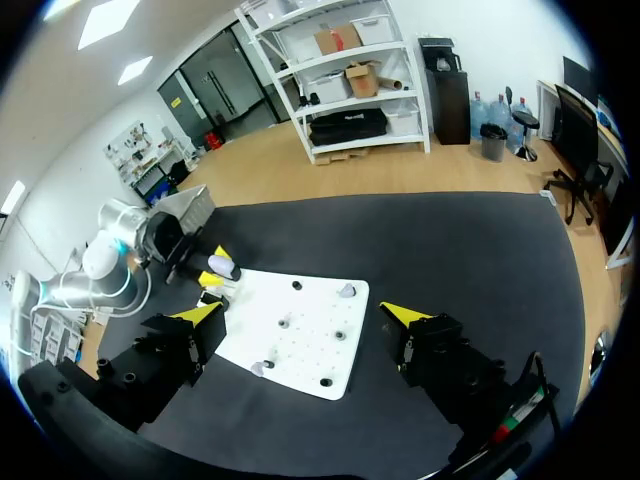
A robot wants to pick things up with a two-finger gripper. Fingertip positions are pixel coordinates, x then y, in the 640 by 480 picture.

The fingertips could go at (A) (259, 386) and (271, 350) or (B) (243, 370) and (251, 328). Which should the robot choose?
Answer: A

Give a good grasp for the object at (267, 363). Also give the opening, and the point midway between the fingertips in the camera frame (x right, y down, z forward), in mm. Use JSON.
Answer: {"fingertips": [[264, 391], [268, 345]], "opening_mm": 65, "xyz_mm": [-53, 174, 227]}

